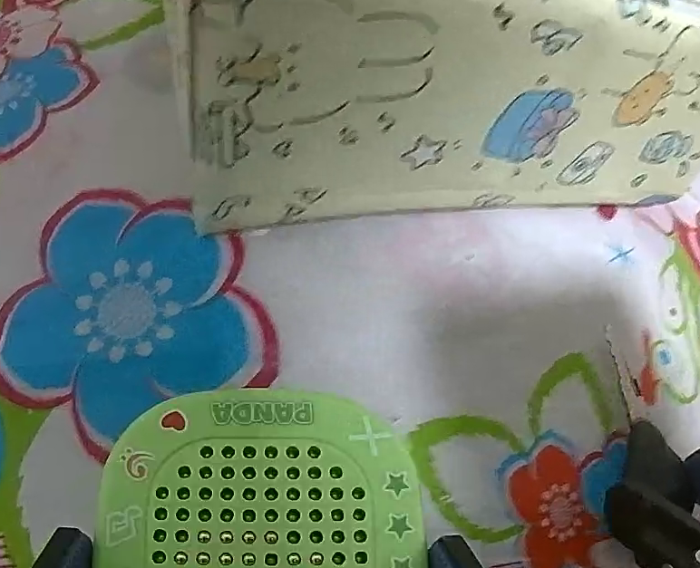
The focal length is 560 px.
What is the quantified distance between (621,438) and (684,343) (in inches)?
2.35

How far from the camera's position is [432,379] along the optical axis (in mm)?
163

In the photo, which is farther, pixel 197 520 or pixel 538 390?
pixel 538 390

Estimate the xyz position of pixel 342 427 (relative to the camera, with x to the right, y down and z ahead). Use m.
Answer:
(-0.001, 0.032, 0.122)

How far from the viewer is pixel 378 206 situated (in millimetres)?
180

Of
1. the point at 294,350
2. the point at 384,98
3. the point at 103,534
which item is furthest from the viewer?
the point at 294,350

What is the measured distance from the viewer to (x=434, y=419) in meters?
0.16

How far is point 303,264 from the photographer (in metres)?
0.17

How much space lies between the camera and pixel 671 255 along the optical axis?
0.726ft

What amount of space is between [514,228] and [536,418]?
7.2 cm

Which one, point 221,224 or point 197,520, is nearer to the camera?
point 197,520

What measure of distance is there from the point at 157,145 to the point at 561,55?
0.14 m

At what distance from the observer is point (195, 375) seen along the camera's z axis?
0.485 feet

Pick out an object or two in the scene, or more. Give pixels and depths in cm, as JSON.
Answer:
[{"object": "pale yellow cartoon-print storage box", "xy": [431, 59], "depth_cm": 12.9}]

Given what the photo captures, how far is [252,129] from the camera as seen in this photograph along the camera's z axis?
0.14 metres

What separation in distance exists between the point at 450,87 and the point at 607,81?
0.172 feet

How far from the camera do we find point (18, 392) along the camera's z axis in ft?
0.44

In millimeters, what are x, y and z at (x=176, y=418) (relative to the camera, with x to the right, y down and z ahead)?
(-39, 30, 118)
